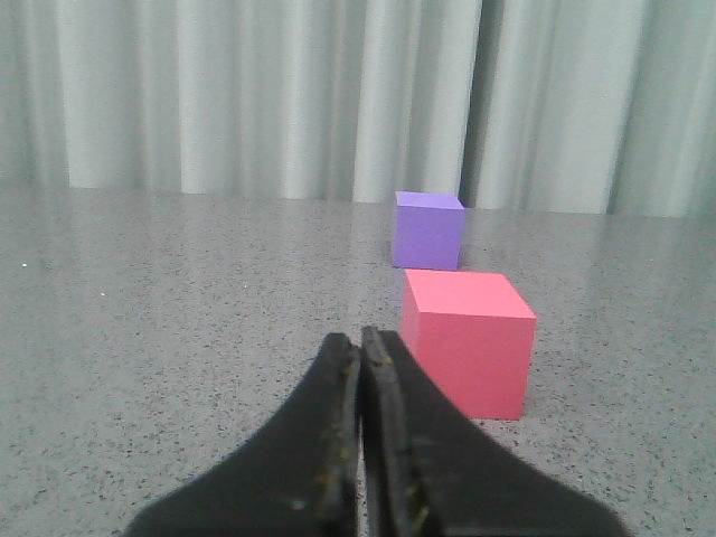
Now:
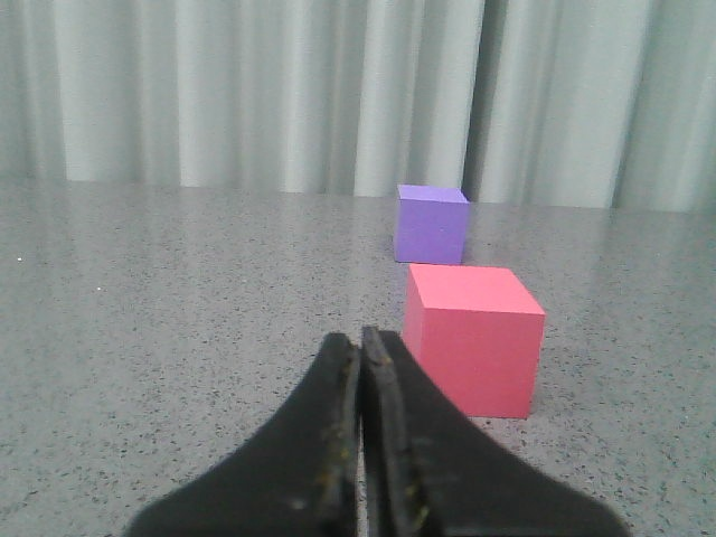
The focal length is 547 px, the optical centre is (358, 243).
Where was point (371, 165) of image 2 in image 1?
[370, 171]
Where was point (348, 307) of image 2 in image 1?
[346, 311]
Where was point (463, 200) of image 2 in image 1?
[460, 207]
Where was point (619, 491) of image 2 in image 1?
[607, 490]
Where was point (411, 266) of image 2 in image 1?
[407, 272]
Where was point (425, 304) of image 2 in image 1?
[421, 309]
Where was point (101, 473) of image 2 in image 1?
[107, 473]
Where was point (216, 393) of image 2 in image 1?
[218, 395]
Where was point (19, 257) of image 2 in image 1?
[24, 263]
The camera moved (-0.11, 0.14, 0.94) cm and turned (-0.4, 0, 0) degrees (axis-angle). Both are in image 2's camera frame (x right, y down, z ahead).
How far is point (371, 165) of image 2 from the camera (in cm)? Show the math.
In image 1: (370, 171)
Lens distortion: small
With the camera's turn undone = (370, 171) rotated by (0.4, 0, 0) degrees = (370, 167)
Parallax in y = 167 - 165 = 2 px, too small to triangulate
Depth by eye: about 73.2 cm
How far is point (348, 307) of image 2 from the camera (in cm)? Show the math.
In image 1: (346, 311)
Lens distortion: small
With the camera's turn undone = (346, 311) rotated by (0.4, 0, 0) degrees = (346, 307)
Parallax in x = 346 - 348 = -2 px, too small to triangulate
Depth by eye: about 39.9 cm
